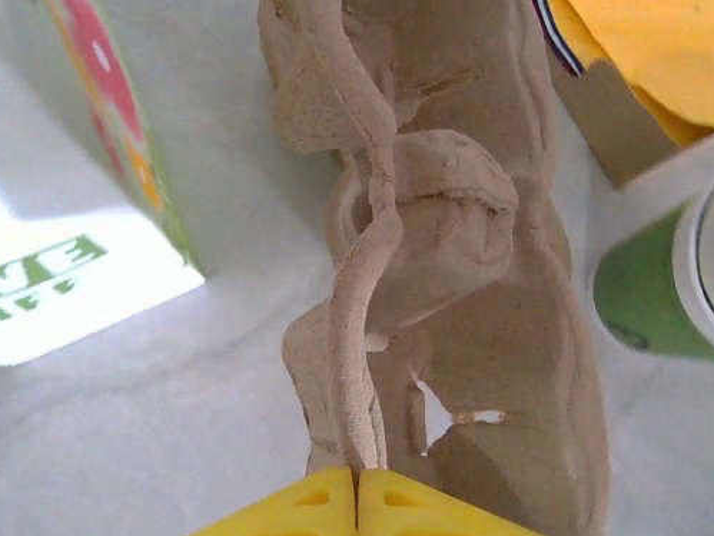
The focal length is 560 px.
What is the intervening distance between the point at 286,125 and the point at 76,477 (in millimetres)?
239

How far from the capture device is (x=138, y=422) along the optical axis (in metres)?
0.29

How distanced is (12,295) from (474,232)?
0.15 metres

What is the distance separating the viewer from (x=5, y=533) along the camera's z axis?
27.2cm

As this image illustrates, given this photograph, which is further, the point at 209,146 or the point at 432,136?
the point at 209,146

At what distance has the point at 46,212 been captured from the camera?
0.14 metres

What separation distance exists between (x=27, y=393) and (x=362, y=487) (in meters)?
0.27

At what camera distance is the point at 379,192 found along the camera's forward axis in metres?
0.11

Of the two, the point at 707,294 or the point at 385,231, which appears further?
the point at 707,294

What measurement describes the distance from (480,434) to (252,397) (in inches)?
6.97

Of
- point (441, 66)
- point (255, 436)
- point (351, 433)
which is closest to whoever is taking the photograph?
point (351, 433)

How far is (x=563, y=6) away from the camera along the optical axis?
0.31 m

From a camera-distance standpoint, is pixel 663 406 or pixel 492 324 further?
pixel 663 406

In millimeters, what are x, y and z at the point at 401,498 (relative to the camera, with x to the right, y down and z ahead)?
(6, 33, 79)

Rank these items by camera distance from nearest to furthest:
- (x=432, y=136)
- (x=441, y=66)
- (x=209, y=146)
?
(x=432, y=136), (x=441, y=66), (x=209, y=146)

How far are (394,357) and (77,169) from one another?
0.295ft

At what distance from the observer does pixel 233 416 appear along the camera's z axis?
11.48 inches

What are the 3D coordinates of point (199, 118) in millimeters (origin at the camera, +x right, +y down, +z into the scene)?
(-88, -84, 317)

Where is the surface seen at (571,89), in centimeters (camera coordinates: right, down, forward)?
(12.2, -10.1, 32.2)

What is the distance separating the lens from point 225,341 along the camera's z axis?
0.30m

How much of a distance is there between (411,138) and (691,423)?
28.0 cm

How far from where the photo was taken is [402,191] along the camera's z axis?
0.13 meters

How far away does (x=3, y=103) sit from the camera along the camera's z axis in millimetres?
97
